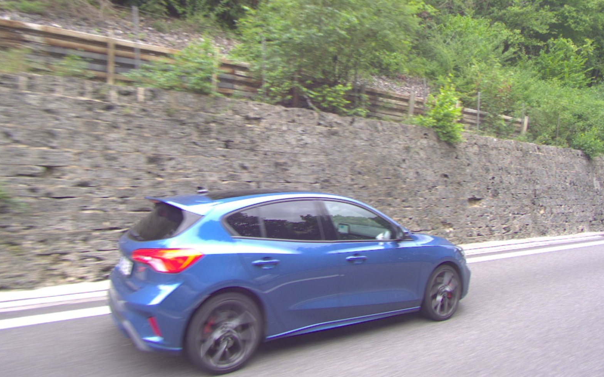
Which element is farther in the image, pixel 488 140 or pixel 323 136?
pixel 488 140

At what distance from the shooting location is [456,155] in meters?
11.1

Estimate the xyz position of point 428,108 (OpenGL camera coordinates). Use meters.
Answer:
(3.73, 2.27, -11.50)

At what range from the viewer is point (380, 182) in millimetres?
9110

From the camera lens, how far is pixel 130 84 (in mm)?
7041

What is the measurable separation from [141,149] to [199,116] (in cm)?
127

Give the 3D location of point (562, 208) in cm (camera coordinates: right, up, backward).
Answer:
(903, -68, -1383)

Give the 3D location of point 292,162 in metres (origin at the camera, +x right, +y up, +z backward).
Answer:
(-0.20, 0.51, -7.80)

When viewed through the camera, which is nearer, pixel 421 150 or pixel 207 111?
pixel 207 111

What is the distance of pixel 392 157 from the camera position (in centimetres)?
957

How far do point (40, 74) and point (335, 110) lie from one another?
6.08 meters

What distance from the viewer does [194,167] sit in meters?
6.69

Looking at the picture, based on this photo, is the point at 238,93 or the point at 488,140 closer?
the point at 238,93

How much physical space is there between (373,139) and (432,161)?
206 centimetres

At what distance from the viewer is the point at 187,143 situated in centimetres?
668

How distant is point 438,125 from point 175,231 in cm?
944

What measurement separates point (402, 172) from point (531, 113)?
8.33 metres

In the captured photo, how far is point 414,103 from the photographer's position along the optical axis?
38.1ft

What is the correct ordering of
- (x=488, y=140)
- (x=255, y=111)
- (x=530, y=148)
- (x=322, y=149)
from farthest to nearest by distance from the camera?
1. (x=530, y=148)
2. (x=488, y=140)
3. (x=322, y=149)
4. (x=255, y=111)

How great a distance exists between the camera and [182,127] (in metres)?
6.65

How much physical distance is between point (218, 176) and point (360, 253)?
12.4ft

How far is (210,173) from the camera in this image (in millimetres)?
6833

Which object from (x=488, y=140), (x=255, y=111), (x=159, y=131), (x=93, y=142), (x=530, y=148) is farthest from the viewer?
(x=530, y=148)
